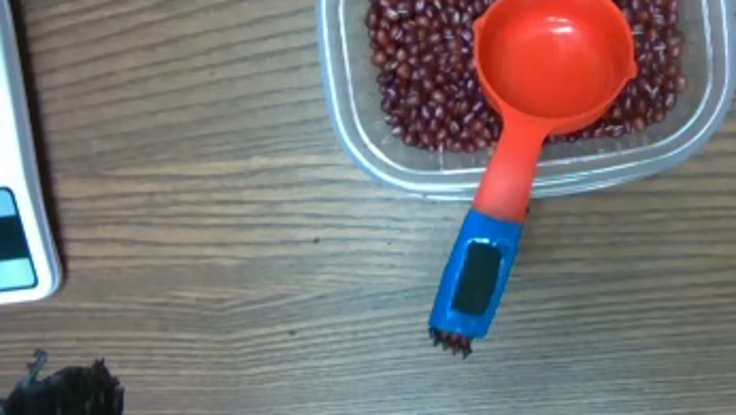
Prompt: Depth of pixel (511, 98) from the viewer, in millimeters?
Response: Depth: 268 mm.

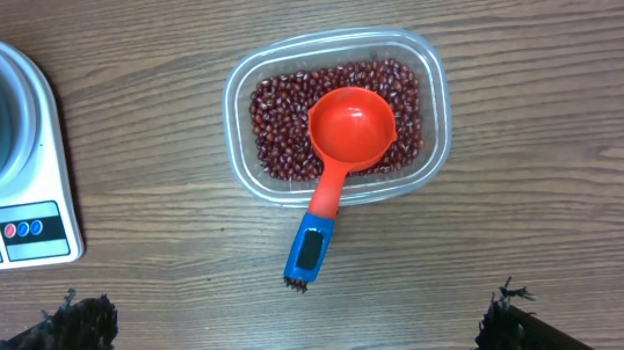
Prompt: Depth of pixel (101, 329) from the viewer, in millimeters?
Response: Depth: 87 mm.

